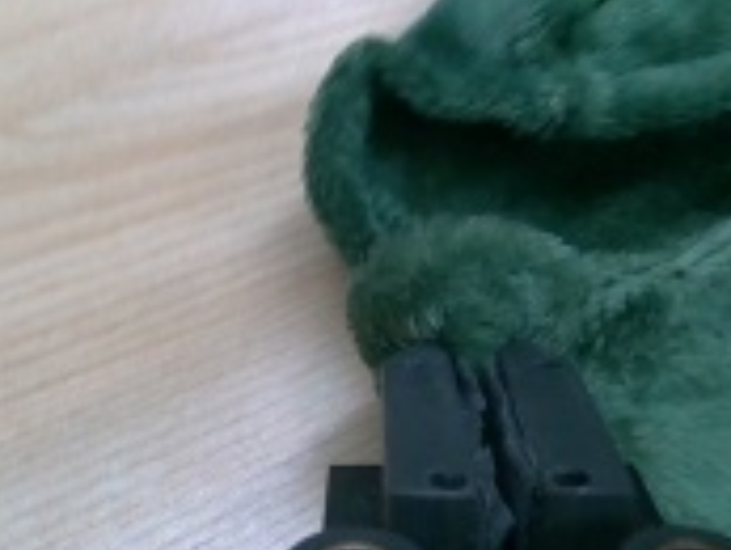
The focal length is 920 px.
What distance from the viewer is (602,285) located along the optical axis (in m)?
0.118

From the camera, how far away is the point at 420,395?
93 mm

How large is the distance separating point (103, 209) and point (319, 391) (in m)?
0.048

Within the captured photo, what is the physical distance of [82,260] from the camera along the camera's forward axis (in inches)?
5.94

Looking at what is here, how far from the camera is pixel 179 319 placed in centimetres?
14.8

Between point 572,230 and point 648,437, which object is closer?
point 648,437

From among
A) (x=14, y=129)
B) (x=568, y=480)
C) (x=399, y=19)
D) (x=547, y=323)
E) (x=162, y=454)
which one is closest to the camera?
(x=568, y=480)

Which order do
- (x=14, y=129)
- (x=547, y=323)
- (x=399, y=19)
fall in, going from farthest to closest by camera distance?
(x=399, y=19)
(x=14, y=129)
(x=547, y=323)

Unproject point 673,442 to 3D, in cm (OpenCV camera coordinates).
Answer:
(4.1, 2.2, 12.1)

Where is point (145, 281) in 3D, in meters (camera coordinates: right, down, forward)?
(-0.036, 0.001, 0.150)

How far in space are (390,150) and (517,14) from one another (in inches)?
1.12

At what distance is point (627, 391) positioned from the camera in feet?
0.402

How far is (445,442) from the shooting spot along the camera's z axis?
0.085m

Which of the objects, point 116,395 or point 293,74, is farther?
point 293,74

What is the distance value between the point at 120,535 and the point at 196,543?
0.036 ft

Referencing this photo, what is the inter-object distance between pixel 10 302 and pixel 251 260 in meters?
0.039

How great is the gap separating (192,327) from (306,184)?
30mm

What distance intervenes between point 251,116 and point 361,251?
0.159 feet

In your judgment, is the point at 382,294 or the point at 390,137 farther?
the point at 390,137

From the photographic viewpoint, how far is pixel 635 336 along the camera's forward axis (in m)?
0.122

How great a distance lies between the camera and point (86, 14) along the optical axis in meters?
0.176

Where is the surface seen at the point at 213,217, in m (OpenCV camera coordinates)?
(-0.026, -0.009, 0.158)

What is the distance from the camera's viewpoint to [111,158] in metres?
0.161
